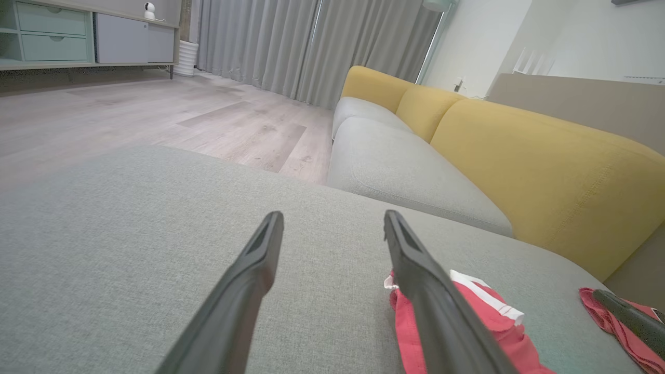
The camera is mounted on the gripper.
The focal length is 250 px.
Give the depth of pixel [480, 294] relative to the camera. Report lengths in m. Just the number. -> 0.271
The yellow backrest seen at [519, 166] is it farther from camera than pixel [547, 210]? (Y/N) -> Y
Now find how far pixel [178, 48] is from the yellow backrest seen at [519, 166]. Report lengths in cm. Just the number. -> 302.7
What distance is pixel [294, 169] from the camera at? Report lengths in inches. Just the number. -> 58.3
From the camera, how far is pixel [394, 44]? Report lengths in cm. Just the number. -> 332.0
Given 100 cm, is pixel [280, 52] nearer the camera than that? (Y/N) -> N
